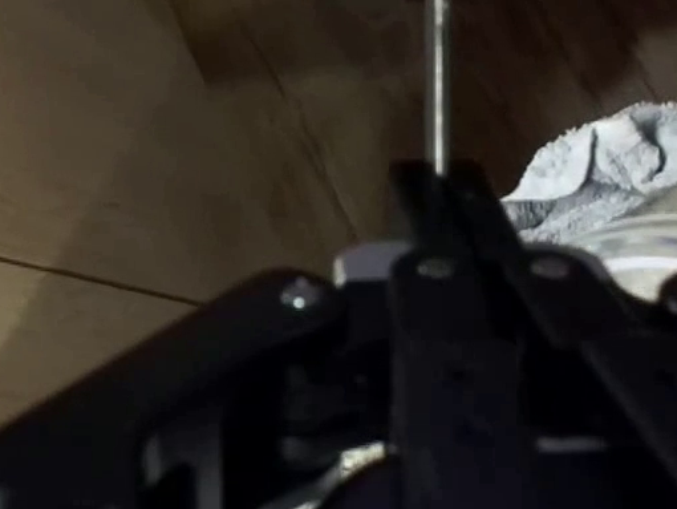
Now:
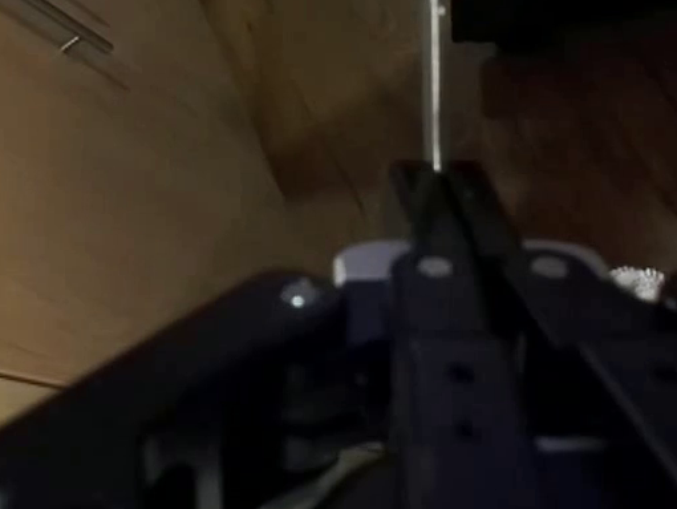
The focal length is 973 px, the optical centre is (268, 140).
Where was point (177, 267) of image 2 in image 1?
[108, 143]
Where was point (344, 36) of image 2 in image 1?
out of view
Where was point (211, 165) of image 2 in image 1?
[134, 43]
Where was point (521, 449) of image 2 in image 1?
on the gripper
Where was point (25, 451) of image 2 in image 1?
on the gripper
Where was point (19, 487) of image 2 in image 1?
on the gripper
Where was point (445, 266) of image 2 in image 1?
on the gripper
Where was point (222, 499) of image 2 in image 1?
on the gripper
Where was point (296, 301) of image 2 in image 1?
on the gripper
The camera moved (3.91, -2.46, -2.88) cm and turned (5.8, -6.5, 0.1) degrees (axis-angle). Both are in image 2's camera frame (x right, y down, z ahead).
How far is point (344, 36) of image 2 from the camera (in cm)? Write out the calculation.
Same point in image 1: out of view, so can't triangulate
Depth by eye ≈ 139.7 cm
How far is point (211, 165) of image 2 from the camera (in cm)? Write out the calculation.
Same point in image 1: (134, 43)
Lens distortion: small
Without the rotation = (134, 43) rotated by (-5.8, 6.5, -0.1) degrees = (246, 142)
Parallax in x = 246 - 211 = 35 px
Pixels from centre = 246 - 268 = -22 px
Depth = (focal length · move right - pixels from centre · move ahead) / parallax = (973 · 3.91 - (-22) · (-2.88)) / 35 = (3804.43 - 63.36) / 35 = 3741.07 / 35 = 106.9 cm
